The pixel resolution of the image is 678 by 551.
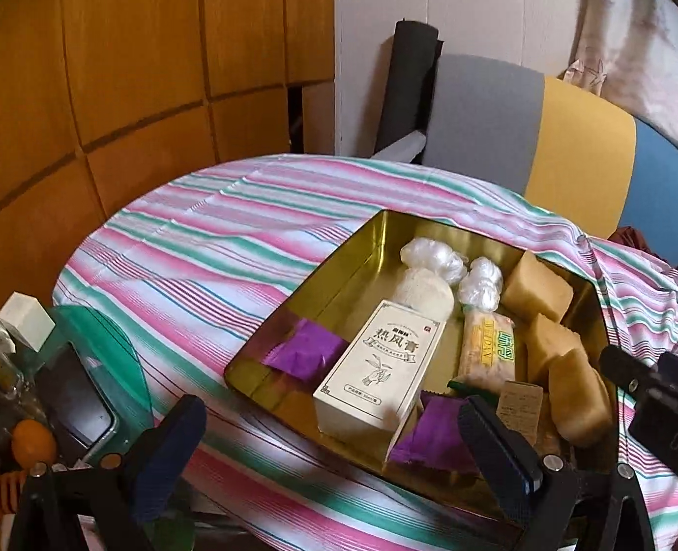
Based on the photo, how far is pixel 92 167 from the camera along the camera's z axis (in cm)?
44.7

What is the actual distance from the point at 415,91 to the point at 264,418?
45.54 inches

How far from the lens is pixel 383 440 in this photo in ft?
0.482

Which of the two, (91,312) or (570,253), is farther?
(570,253)

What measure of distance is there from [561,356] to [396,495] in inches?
6.48

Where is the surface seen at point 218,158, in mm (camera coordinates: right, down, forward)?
(-353, -355, 801)

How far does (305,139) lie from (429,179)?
31.40 inches

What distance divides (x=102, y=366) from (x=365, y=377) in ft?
0.896

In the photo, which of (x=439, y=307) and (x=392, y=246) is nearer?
(x=439, y=307)

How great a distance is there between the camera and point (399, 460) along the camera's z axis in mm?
157

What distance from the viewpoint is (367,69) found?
1132 millimetres

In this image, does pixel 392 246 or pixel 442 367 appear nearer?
pixel 442 367

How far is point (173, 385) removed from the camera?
0.222 metres

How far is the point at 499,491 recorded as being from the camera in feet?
0.207

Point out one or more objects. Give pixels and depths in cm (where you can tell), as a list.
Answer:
- yellow snack packet (488,352): 21.8 cm
- green-rimmed container (102,357): 24.2 cm
- crinkled clear plastic ball (480,284)
- purple wrapper (306,352): 21.1 cm
- white cloth roll (424,288): 25.3 cm
- gold tin tray (372,238): 35.2 cm

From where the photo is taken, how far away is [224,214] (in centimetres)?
45.4

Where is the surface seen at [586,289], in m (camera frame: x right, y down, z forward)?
(0.280, 0.006, 0.257)

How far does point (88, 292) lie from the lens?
31.4 cm
